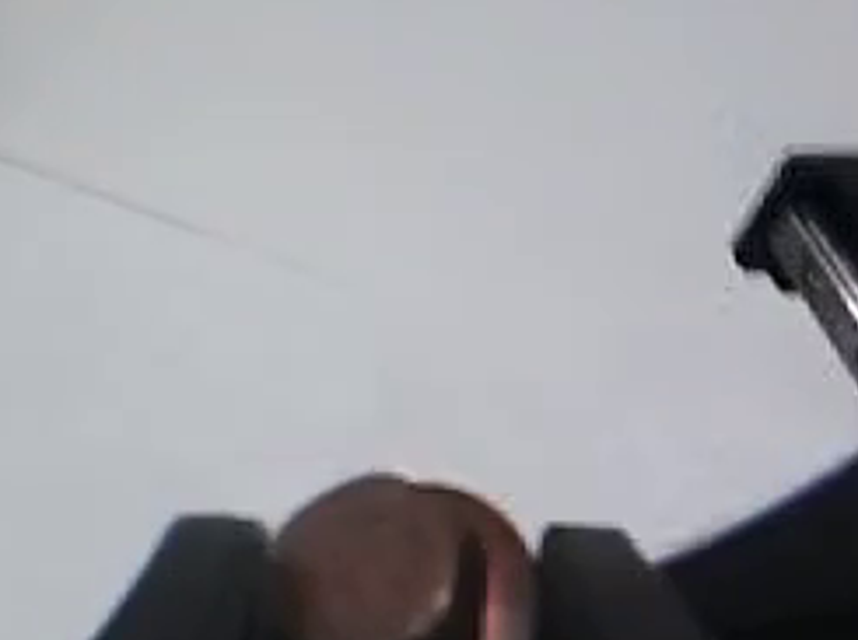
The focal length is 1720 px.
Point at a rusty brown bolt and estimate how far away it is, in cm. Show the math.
Pixel: (400, 582)
Endpoints: (276, 617), (531, 625)
Size in pixels = √((531 - 276)² + (625 - 617)²) = 255 px
Physical size ≈ 1.6 cm
Depth = focal length · physical size / size in pixels = 1720 · 1.6 / 255 = 10.8 cm
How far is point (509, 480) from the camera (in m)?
0.646
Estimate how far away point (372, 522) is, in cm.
11.4
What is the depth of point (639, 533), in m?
0.628
